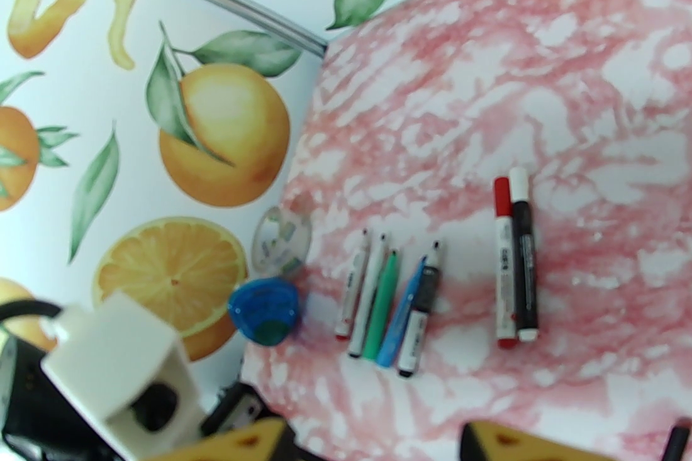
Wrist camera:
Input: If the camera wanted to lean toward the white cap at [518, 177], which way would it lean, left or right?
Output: right
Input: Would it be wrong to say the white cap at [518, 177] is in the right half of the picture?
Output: no
